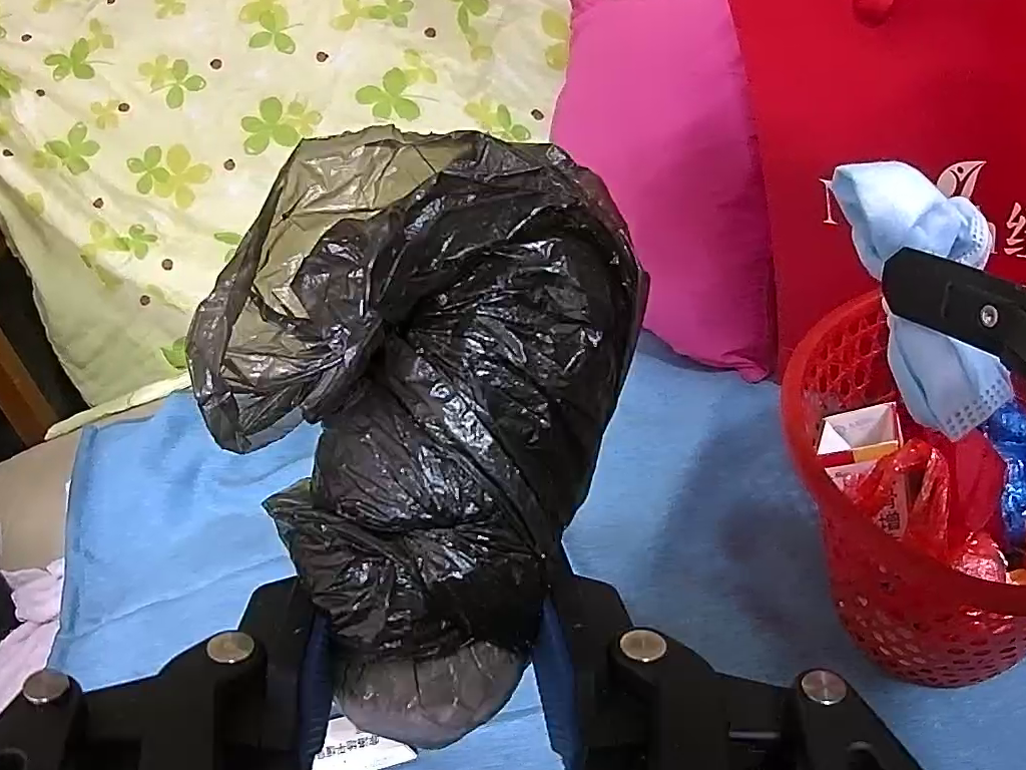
Q: In a selfie-style mirrored version of this photo, is the masks on the right side?
[A] yes
[B] no
A: B
Q: To lose sight of the masks as quickly as possible by panning, which way should the camera go, left or right?
[A] right
[B] left
A: B
